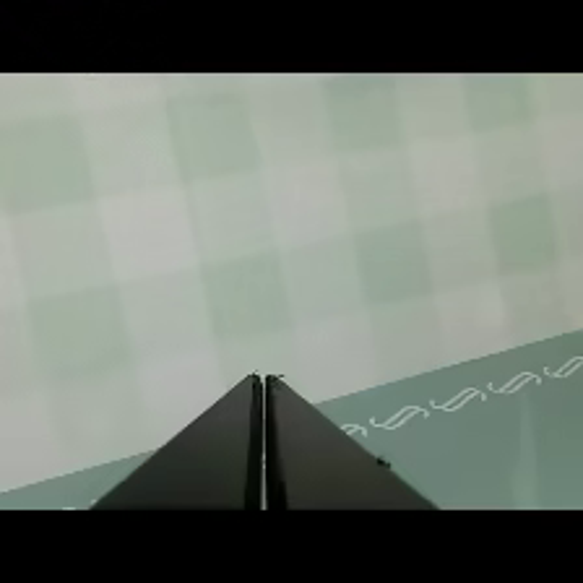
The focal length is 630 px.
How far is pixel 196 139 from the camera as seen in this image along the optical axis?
29.2 centimetres

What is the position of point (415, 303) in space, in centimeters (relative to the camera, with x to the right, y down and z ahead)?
(7.3, 0.1, 32.0)

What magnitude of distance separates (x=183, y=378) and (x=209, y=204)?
82mm

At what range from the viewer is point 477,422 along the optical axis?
32.9 centimetres

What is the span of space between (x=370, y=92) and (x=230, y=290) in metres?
0.123

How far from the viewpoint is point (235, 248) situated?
29.7cm

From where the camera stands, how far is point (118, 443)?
0.282 meters

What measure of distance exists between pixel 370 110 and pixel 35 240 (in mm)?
173

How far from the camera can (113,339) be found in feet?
0.925

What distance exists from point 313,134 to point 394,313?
0.322ft

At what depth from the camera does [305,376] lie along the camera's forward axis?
30.5 centimetres

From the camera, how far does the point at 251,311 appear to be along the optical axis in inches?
11.74

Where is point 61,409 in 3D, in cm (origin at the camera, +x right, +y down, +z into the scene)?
(-9.3, 4.8, 27.6)

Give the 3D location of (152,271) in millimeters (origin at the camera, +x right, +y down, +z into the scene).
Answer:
(-55, -14, 287)

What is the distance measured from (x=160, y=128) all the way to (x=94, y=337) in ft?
0.327

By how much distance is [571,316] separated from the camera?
344 mm

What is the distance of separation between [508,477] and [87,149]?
0.270m

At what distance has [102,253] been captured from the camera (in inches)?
11.07
